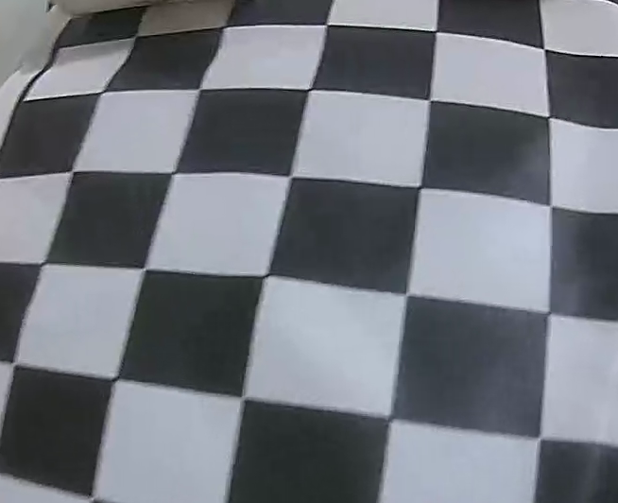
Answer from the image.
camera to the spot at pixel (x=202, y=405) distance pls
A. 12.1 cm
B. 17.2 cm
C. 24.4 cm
B
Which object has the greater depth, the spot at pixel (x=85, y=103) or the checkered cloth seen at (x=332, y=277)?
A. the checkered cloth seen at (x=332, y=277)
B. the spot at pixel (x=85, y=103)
B
